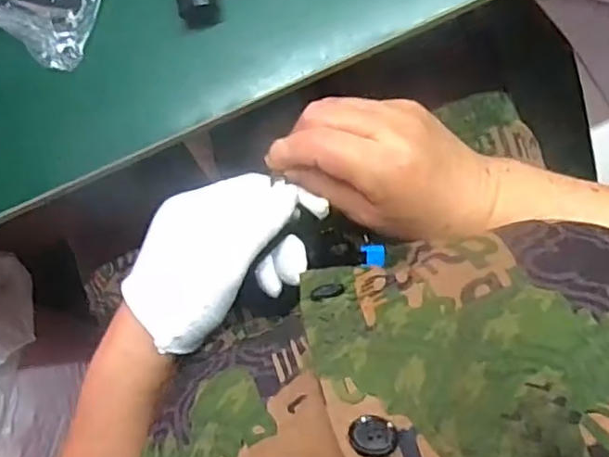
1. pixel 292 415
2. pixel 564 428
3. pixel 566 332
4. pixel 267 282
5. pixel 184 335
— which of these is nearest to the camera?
pixel 564 428

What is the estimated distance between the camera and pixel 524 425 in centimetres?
19.2

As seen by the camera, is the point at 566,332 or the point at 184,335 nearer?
the point at 566,332

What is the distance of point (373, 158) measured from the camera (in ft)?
1.087

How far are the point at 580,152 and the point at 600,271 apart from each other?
2.277 ft

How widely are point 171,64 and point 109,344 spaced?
0.178m

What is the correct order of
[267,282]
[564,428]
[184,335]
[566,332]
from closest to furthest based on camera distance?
[564,428] < [566,332] < [184,335] < [267,282]

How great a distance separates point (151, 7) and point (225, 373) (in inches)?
9.32

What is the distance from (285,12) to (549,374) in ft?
0.864

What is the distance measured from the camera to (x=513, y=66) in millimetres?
844

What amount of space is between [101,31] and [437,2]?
21.6cm

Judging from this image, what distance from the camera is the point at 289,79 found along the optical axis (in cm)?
37.0

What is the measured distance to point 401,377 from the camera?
0.237 meters

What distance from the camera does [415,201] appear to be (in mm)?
341

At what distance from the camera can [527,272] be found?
0.248 m

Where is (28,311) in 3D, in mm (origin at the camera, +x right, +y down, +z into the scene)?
(-375, 111, 774)

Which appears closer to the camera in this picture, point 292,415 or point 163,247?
point 292,415

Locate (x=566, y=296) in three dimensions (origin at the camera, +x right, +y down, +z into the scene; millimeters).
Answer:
(96, 24, 235)

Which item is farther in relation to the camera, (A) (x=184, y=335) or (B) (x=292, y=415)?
(A) (x=184, y=335)

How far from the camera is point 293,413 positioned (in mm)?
248

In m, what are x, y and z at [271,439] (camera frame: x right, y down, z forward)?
(-0.014, 0.083, 0.239)

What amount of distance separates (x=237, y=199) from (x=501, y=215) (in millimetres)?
157

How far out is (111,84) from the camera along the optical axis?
375 millimetres
